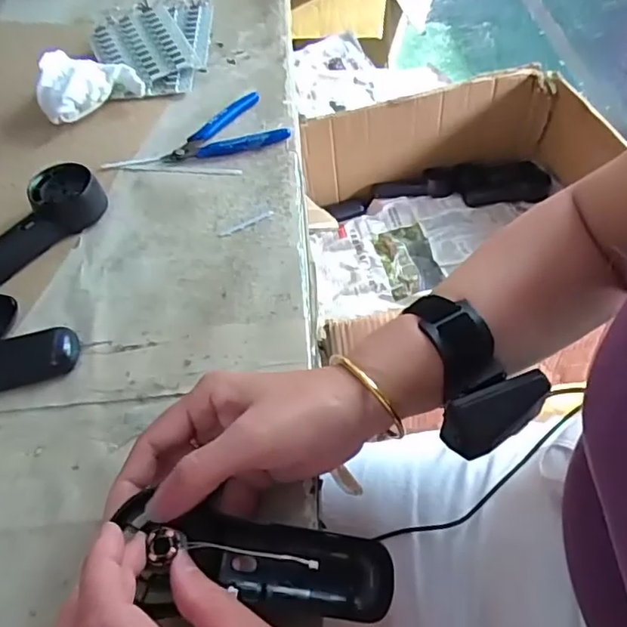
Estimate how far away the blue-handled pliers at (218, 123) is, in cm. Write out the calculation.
Edge pixels: (160, 160), (256, 91)
Actual size across the line of sight ≈ 11.6 cm
Size in the image = √((256 − 160)² + (160 − 91)²) = 118 px
Focal length ≈ 560 px
Depth = focal length × actual size ÷ size in the image = 560 × 11.6 ÷ 118 = 55.1 cm
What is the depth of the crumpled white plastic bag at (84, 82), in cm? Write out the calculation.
Edge pixels: (35, 87), (145, 87)
Actual size across the line of sight ≈ 11.4 cm
Size in the image = 145 − 35 = 110 px
Depth = focal length × actual size ÷ size in the image = 560 × 11.4 ÷ 110 = 58.0 cm
